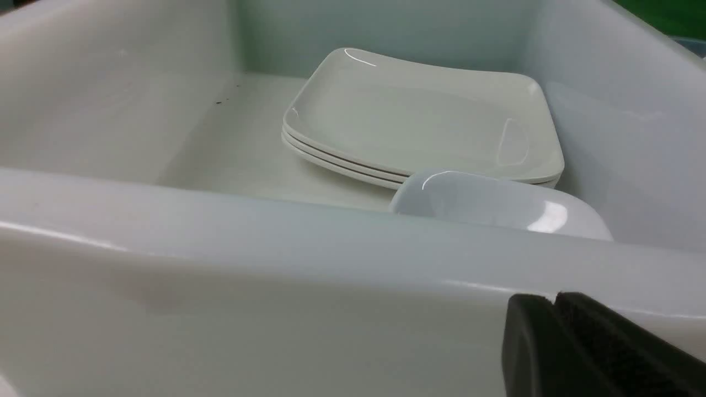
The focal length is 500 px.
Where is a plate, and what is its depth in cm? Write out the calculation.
Location: (403, 116)
Edge pixels: (294, 99), (557, 139)
Apparent size = √((557 − 294)² + (139 − 99)²) = 266 px
Real size ≈ 23.5 cm
Distance = focal length × real size / apparent size = 500 × 23.5 / 266 = 44.2 cm
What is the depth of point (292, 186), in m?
0.408
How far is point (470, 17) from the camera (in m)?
0.544
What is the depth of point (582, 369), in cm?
8.7
